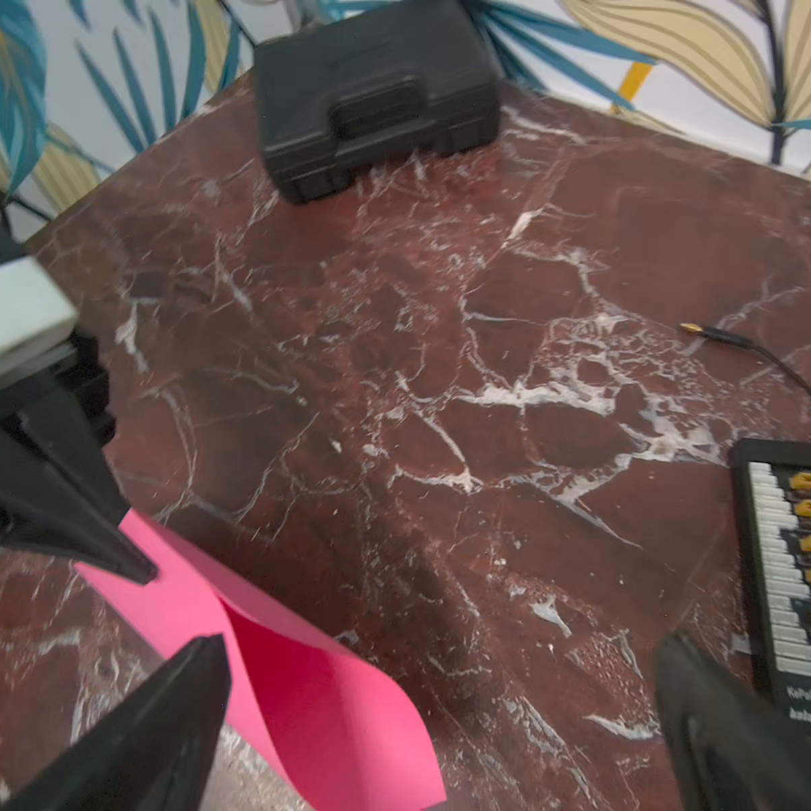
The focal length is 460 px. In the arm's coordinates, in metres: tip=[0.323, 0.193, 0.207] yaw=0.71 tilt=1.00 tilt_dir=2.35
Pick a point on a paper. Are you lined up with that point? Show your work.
Paper: at (328, 719)
Spot straight below the gripper: (477, 677)
Error right in the image ≈ -0.063 m
Error up in the image ≈ -0.016 m
Image right, in the arm's axes = (cos(yaw), sin(yaw)) = (cos(0.71), sin(0.71)) = (0.758, 0.652)
Image up, in the arm's axes = (-sin(yaw), cos(yaw)) = (-0.652, 0.758)
Move = error right × image right + error up × image up = -0.063 × (0.758, 0.652) + (-0.016) × (-0.652, 0.758) = (-0.037, -0.053) m
New position = tip + move = (0.323, 0.193) + (-0.037, -0.053) = (0.286, 0.140) m
Distance to move = √((-0.037)² + (-0.053)²) = 0.065 m
Lined up (within 0.02 m)? 0.065 ≥ 0.02, so no
